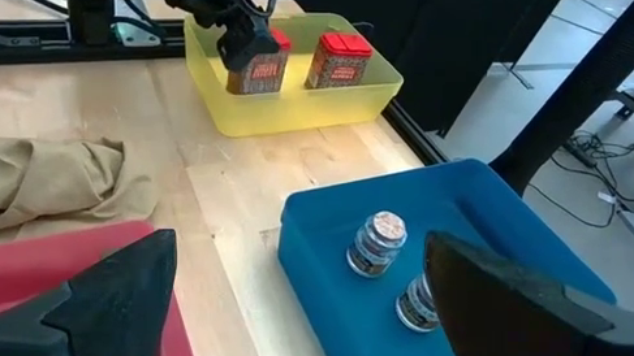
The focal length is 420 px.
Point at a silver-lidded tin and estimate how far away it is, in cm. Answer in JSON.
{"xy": [378, 243], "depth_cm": 37.2}
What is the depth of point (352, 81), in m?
0.57
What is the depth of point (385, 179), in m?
0.41
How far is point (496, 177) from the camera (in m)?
0.45
